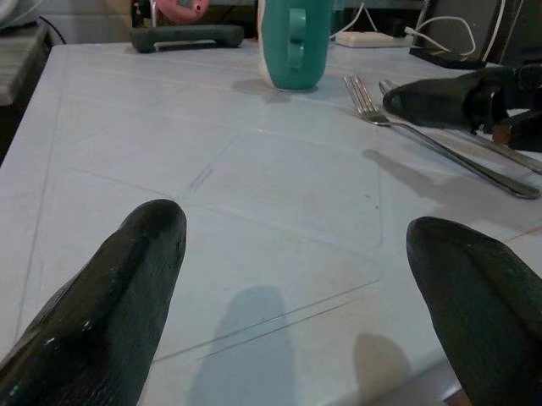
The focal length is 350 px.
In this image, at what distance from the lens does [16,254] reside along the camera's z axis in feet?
0.489

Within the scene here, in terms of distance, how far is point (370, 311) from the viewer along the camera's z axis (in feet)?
0.429

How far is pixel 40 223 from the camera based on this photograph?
0.168 metres

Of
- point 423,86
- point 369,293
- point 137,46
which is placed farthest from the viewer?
point 137,46

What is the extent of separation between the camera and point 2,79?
393 mm

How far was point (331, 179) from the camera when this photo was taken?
0.711 feet

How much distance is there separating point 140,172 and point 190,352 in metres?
0.137

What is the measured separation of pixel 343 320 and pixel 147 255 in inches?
3.27

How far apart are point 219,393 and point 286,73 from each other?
32.7 centimetres

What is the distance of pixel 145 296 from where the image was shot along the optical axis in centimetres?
7.1

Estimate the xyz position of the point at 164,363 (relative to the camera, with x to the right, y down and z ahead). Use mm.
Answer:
(-35, 51, 109)

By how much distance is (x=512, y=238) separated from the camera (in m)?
0.172

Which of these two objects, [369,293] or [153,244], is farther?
[369,293]

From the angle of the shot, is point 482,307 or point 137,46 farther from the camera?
point 137,46

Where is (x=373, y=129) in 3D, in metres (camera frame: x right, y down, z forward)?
(0.085, -0.062, 0.292)

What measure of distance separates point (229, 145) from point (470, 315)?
209 mm

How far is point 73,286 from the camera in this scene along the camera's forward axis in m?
0.062

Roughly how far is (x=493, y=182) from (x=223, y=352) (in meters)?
0.199

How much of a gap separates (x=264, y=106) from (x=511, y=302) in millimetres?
304

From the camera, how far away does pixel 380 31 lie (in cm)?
80.9

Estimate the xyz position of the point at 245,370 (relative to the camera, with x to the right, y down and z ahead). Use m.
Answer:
(-0.009, 0.053, 0.109)

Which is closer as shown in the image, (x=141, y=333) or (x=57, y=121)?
(x=141, y=333)

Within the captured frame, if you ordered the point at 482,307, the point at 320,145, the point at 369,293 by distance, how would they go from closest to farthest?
the point at 482,307 → the point at 369,293 → the point at 320,145
